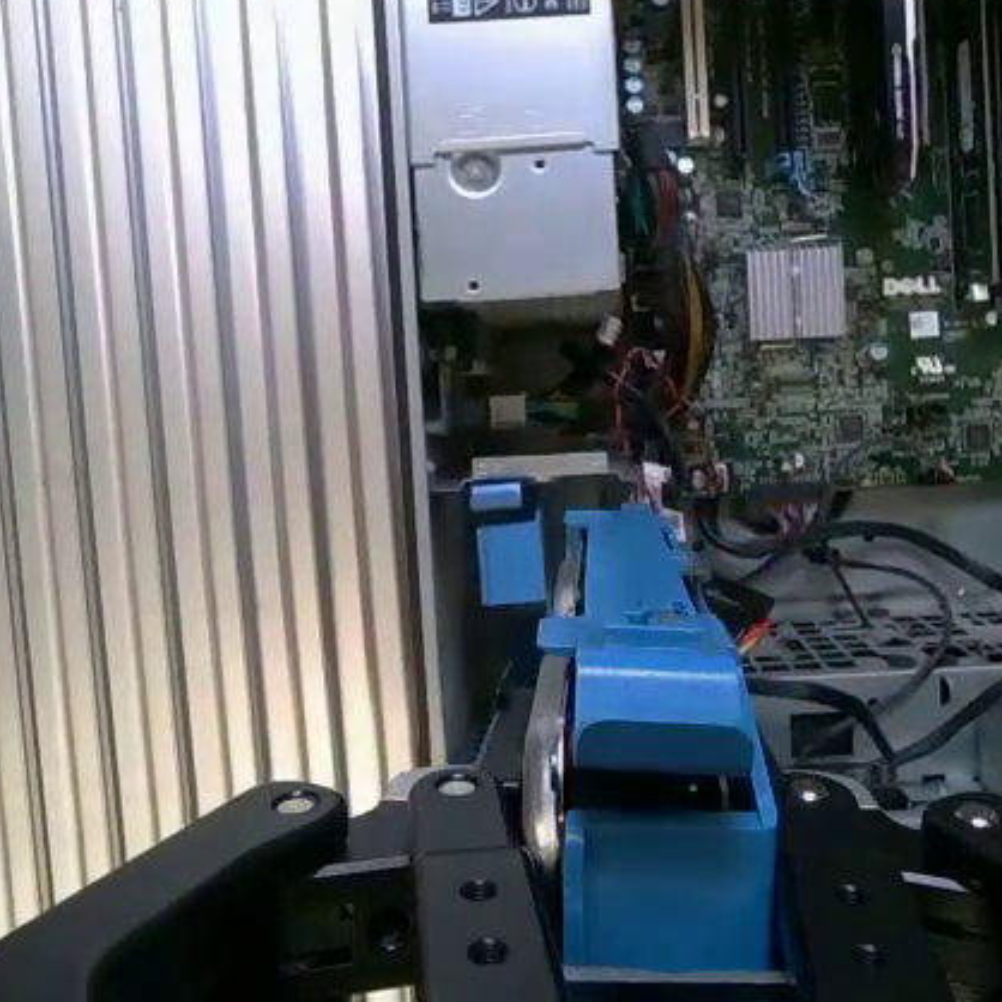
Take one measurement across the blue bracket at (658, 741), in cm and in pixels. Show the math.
True span ≈ 2.0 cm
Opposite edges: (572, 748), (759, 733)
Span in pixels = √((759 - 572)² + (748 - 733)²) = 188 px
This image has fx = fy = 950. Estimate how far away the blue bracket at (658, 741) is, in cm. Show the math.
Distance = focal length · true span / span in pixels = 950 · 2.0 / 188 = 10.1 cm
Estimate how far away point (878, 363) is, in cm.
44.1
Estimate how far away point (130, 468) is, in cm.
47.7
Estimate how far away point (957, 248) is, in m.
0.436
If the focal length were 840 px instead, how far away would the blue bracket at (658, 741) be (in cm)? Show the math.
Distance = focal length · true span / span in pixels = 840 · 2.0 / 188 = 8.9 cm
